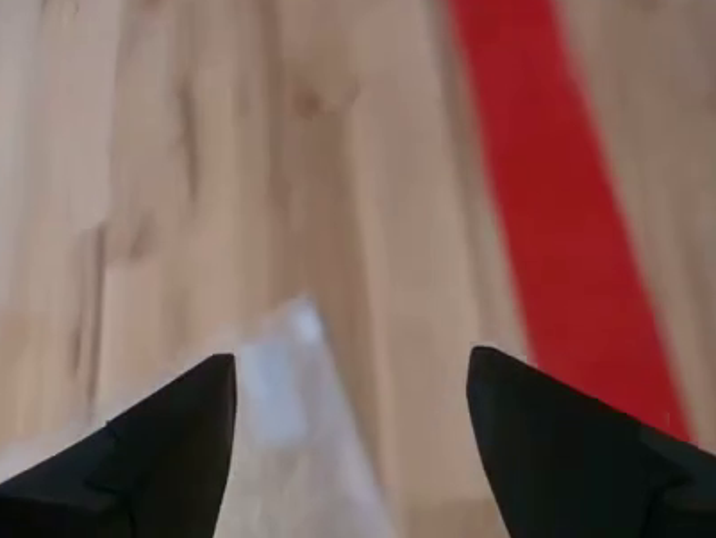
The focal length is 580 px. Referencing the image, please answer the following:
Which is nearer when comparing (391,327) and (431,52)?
(391,327)

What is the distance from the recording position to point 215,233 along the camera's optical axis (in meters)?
0.330

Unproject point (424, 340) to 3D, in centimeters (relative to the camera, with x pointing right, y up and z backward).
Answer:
(2.9, -3.3, -26.7)

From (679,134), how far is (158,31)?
1.101 feet

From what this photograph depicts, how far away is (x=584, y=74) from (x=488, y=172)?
0.062m

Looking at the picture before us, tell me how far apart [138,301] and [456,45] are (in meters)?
0.229

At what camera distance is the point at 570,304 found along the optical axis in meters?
0.250

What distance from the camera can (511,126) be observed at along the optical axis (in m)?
0.284

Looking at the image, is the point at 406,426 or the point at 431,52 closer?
the point at 406,426

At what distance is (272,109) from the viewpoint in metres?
0.343

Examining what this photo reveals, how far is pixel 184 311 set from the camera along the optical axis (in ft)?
1.051

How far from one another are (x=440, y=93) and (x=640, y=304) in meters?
0.141

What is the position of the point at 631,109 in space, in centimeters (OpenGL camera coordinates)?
(11.9, 7.0, -26.7)

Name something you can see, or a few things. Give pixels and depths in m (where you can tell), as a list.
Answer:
- clear bag [299, 422]
- strip [557, 224]: 0.262 m

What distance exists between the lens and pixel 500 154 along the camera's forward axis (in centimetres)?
28.1

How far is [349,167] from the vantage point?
0.311 metres

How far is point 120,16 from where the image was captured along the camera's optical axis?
0.427 m

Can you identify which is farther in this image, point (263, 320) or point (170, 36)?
point (170, 36)
